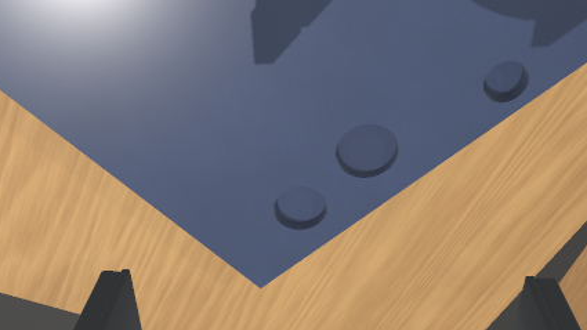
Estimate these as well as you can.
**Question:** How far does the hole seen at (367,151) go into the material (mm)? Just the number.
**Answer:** 4

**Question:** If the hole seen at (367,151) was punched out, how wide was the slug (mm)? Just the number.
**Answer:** 23

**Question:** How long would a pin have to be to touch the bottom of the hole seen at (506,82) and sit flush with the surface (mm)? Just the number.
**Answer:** 6

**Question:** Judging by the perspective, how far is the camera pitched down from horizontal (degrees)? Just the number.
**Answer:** 57

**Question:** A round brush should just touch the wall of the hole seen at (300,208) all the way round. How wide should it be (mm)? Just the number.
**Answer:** 21

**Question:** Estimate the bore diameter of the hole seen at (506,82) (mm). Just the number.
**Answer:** 16

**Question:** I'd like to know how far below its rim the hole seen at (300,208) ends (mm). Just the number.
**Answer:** 5

